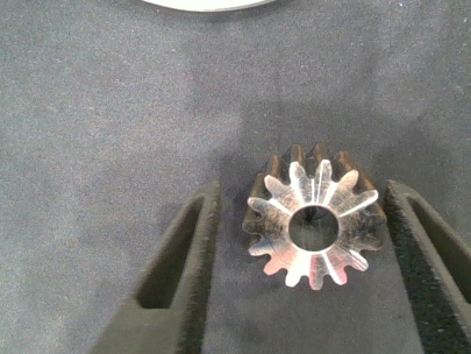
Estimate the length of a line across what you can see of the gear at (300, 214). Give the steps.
Actual size ≈ 3.8 cm
Opposite edges: (249, 206), (380, 227)
Apparent size = √((380 - 249)² + (227 - 206)²) = 133 px
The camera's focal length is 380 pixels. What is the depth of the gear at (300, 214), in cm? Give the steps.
Distance from the camera = focal length × actual size / apparent size = 380 × 3.8 / 133 = 10.9 cm
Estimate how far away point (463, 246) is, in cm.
9.1
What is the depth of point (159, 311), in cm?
7.5
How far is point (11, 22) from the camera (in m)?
0.119
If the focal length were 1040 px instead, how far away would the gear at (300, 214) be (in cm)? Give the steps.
Distance from the camera = focal length × actual size / apparent size = 1040 × 3.8 / 133 = 29.7 cm
